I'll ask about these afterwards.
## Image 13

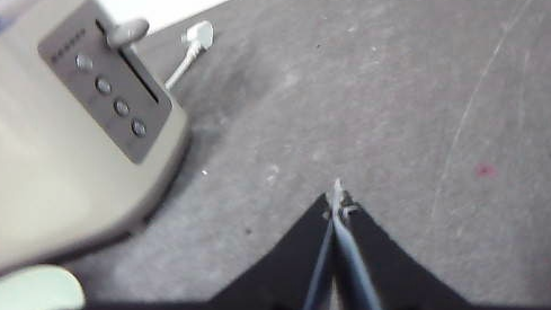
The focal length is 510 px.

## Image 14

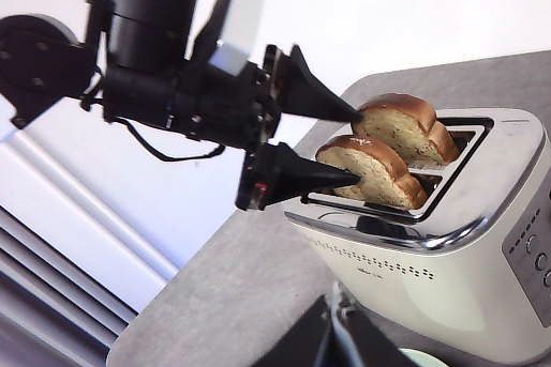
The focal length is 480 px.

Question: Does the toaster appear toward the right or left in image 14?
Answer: Right

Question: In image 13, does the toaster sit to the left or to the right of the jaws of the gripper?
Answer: Left

